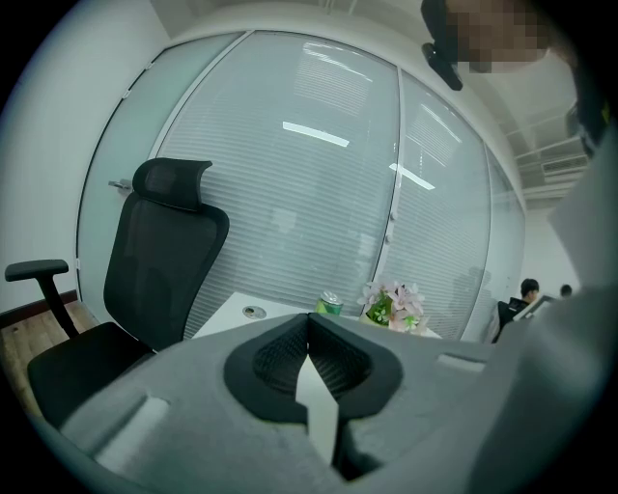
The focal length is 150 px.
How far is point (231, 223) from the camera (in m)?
0.49
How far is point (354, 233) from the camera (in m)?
0.55
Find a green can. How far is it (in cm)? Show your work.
Position in the image: (329, 304)
Edges: (317, 300), (342, 306)
Apparent size = √((342 - 317)² + (306 - 300)²) = 26 px
Real size ≈ 5.9 cm
Depth = focal length · real size / apparent size = 150 · 5.9 / 26 = 34.0 cm
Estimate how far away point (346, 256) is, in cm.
55.4
